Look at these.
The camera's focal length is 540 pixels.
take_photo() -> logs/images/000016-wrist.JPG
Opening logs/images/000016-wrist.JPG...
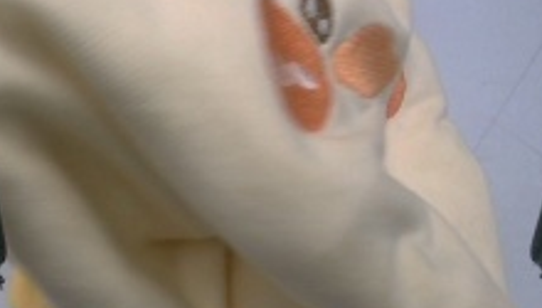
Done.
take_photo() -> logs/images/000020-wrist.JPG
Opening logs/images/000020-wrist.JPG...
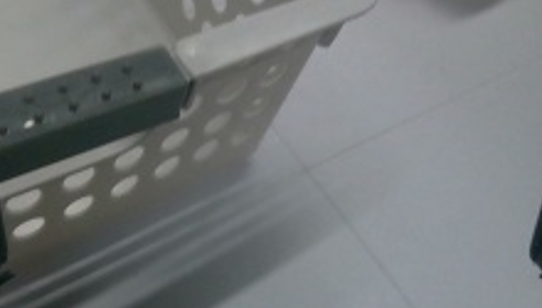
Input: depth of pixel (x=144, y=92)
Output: Depth: 9.9 centimetres.
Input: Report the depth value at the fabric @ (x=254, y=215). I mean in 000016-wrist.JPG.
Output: I'd estimate 10.6 centimetres.
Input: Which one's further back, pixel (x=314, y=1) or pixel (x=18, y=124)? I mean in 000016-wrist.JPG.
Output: Looks like pixel (x=314, y=1).
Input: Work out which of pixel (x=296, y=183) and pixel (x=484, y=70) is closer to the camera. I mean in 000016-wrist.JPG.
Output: Pixel (x=296, y=183) is the nearer one.
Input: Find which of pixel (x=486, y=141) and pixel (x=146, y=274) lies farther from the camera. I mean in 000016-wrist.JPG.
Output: Pixel (x=486, y=141), it's more distant.
